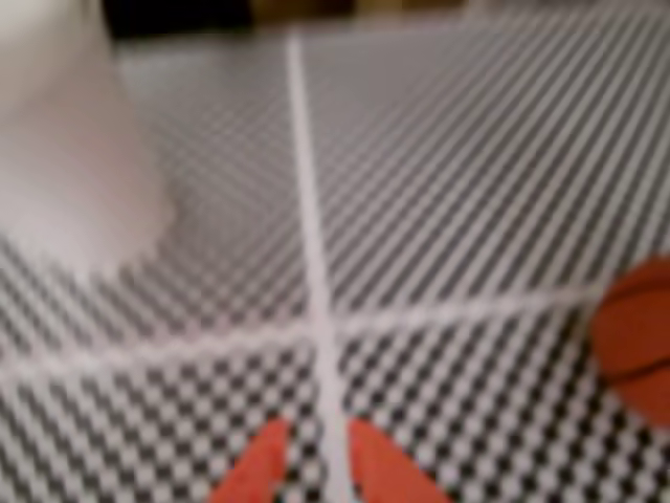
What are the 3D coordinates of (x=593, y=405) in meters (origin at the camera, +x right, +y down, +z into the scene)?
(0.095, 0.054, 0.133)

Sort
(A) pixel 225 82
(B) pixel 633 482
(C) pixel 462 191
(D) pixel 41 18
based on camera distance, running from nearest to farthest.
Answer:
(D) pixel 41 18
(B) pixel 633 482
(C) pixel 462 191
(A) pixel 225 82

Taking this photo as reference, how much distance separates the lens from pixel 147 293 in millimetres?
153

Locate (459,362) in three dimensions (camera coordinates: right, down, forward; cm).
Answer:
(4.8, 4.0, 13.9)

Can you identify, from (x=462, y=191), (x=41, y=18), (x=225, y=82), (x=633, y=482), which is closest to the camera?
(x=41, y=18)

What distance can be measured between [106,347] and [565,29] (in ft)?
1.045

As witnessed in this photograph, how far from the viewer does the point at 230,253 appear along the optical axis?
0.528 ft

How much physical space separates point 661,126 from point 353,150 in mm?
169

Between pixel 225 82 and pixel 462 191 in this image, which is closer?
pixel 462 191

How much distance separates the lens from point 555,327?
5.60 inches

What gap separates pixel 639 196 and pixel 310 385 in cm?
17.4

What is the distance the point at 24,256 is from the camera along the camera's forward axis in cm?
16.2

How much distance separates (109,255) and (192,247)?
32 mm

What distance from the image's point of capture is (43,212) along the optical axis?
4.82 inches

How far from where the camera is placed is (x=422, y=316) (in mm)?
145

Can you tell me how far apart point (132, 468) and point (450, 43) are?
0.272 m

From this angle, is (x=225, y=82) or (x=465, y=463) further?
(x=225, y=82)

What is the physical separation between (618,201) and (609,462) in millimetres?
114

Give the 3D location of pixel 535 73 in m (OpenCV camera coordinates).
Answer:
(0.120, -0.108, 0.215)

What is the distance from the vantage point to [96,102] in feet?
0.367

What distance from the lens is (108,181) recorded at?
0.421 ft

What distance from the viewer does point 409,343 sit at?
0.144 m

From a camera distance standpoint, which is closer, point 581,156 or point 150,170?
point 150,170
